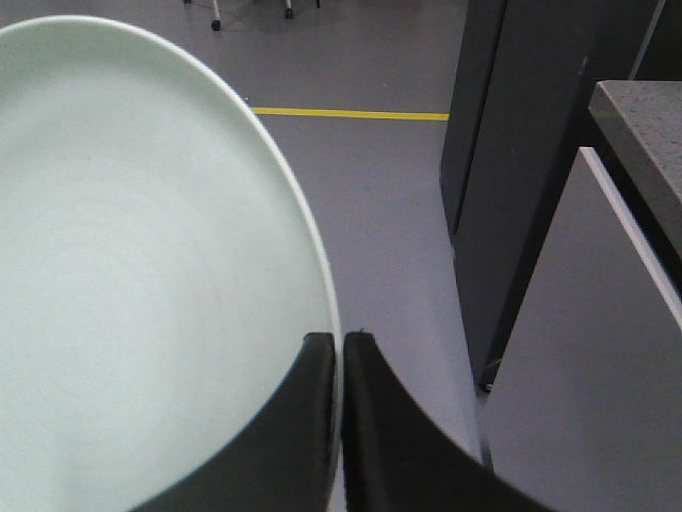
Give me the range from the camera to the surface at x=152, y=380. Tell me briefly.
Answer: About 0.152 metres from the camera.
If I'm looking through this camera, how far away is the surface at x=118, y=314? Tell me briefly.
Answer: Approximately 0.157 metres.
From this vantage point, how far off is the surface at x=550, y=20? Tell me briefly.
Answer: I'd say 0.848 metres.
From this vantage point, how far off is the surface at x=506, y=152? Tell me briefly.
Answer: That's 1.065 metres.
Figure out whether the surface at x=569, y=336 or the surface at x=654, y=226 is nearer the camera. Tell me briefly.
Answer: The surface at x=654, y=226.
